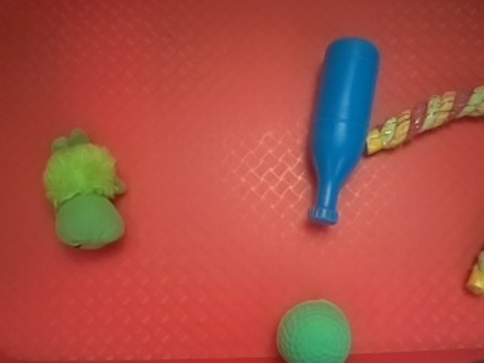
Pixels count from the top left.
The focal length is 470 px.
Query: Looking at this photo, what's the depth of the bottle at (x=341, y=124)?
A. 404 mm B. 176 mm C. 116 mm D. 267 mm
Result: D.
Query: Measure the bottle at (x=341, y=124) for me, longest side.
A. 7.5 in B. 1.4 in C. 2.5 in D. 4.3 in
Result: D.
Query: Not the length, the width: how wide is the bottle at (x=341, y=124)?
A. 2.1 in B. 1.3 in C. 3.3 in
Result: B.
